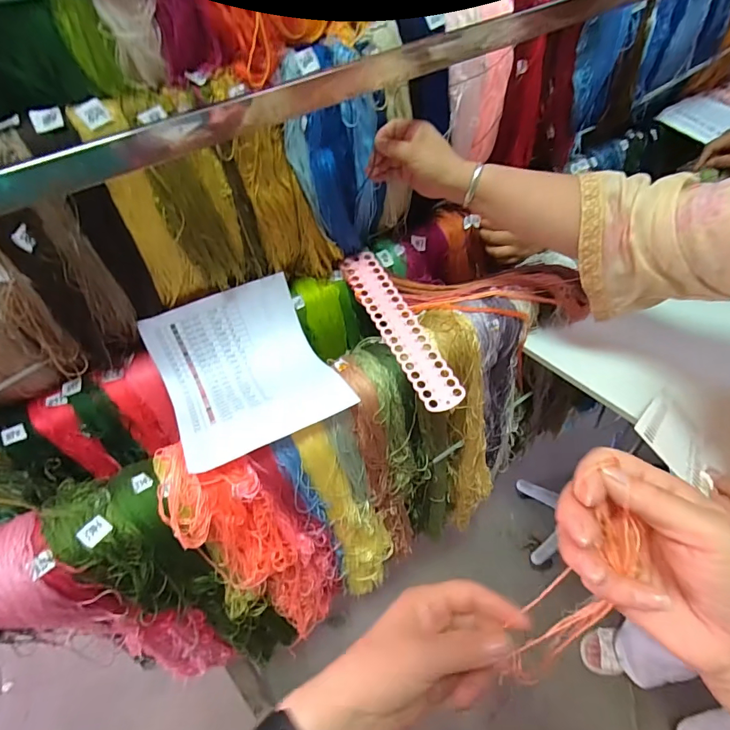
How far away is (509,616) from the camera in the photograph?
0.295 m

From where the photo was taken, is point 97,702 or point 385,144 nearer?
point 385,144

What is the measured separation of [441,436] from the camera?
0.708 meters

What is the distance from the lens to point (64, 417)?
0.550m

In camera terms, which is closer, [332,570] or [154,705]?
[332,570]

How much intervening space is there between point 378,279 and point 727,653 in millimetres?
554

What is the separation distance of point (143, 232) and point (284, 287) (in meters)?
0.203

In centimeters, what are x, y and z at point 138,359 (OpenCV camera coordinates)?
(-32.0, -0.8, 59.4)

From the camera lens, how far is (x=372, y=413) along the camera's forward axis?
57.3cm

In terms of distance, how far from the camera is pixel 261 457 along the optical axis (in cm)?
50.8

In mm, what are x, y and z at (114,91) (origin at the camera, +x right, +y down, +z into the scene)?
(-249, -271, 417)

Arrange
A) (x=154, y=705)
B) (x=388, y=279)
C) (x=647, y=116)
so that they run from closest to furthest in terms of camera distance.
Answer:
(x=388, y=279) < (x=647, y=116) < (x=154, y=705)

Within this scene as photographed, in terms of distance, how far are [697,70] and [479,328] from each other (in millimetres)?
823

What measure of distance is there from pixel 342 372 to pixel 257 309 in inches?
6.54

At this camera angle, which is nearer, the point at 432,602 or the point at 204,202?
the point at 432,602

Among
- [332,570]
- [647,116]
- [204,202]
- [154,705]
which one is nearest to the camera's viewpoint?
[204,202]

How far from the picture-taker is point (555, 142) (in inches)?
30.36

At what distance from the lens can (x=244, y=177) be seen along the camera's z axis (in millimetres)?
503

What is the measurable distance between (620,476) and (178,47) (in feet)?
1.734

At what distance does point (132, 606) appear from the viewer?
0.490m

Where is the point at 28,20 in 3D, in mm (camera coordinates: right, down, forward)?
(-280, -286, 349)

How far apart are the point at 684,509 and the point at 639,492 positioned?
0.068 feet

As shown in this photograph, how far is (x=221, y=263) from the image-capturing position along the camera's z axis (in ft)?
1.775
